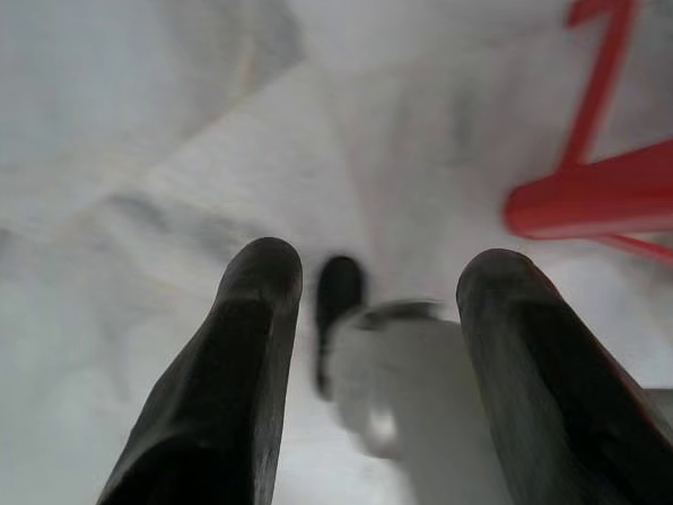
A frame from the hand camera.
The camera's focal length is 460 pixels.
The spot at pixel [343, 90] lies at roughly 63 cm from the camera.
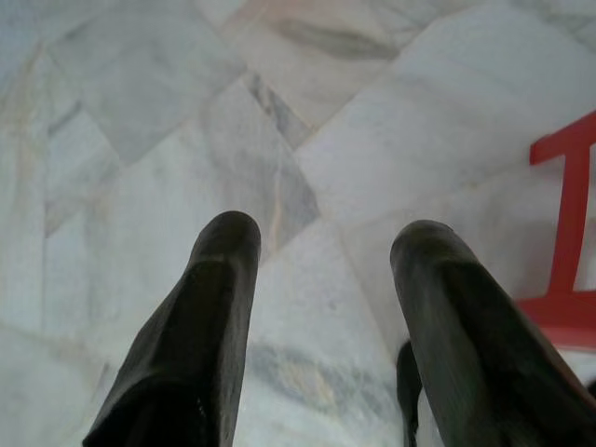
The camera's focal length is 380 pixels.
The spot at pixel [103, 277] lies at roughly 73 cm from the camera.
